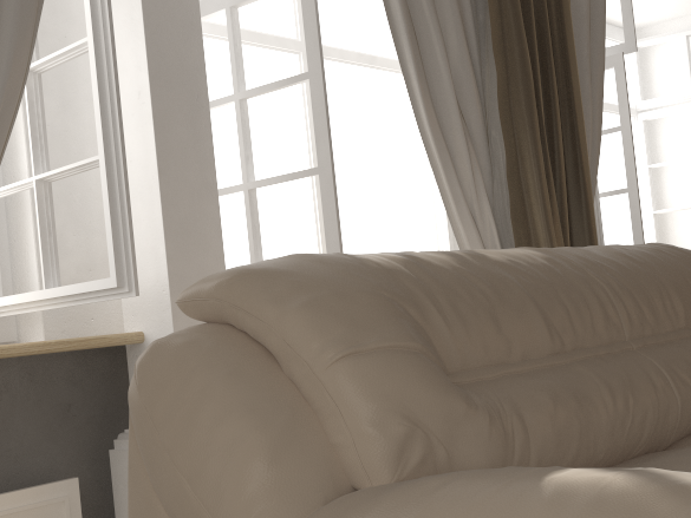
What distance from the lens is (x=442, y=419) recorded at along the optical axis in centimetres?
153

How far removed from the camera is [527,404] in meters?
1.70

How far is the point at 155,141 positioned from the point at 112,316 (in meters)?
0.57

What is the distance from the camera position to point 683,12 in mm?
5862

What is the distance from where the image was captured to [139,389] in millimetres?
1645

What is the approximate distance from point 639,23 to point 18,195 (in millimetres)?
4216

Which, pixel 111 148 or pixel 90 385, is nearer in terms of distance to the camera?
pixel 111 148

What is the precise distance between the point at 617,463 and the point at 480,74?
165 cm

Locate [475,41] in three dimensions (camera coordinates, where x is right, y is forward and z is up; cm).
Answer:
(41, 328, 68)

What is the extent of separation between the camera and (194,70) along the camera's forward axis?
288cm

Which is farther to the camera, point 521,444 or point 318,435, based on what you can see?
point 521,444

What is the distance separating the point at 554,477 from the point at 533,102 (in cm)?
216

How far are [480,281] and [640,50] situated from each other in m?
4.69

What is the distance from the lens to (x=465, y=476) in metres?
1.33

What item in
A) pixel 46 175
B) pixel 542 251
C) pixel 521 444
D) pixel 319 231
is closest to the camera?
pixel 521 444

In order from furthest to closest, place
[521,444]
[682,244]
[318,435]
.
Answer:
[682,244], [521,444], [318,435]

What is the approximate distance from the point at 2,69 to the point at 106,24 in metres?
0.44

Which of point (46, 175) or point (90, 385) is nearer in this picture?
point (46, 175)

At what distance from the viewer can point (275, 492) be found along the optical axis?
4.76 ft

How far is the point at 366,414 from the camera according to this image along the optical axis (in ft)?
4.88

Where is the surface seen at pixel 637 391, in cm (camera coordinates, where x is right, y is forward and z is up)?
(56, 199, -26)

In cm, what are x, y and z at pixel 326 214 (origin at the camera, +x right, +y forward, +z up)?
(-5, 294, 13)

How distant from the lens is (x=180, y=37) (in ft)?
9.35
